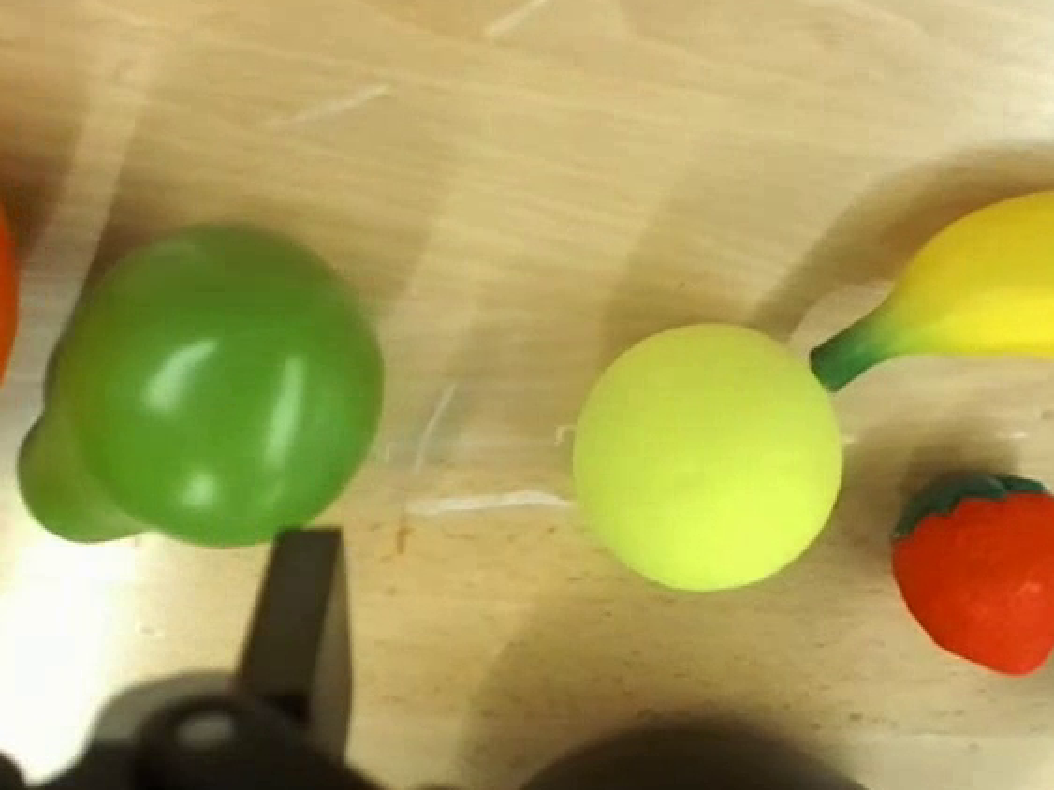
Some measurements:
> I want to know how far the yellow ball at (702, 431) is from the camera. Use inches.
Close to 11.2 inches.
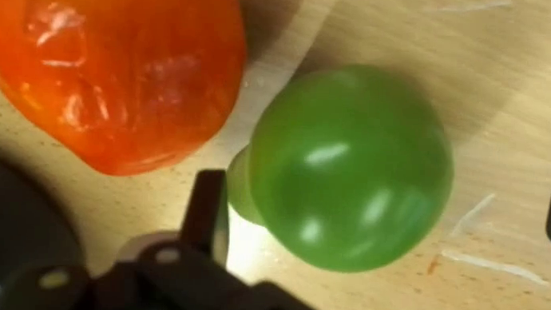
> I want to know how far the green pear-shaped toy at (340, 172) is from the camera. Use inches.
Close to 6.4 inches.
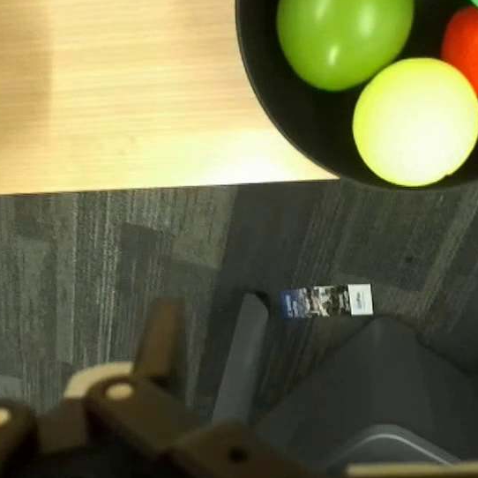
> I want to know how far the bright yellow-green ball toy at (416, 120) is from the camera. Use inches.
Close to 11.6 inches.
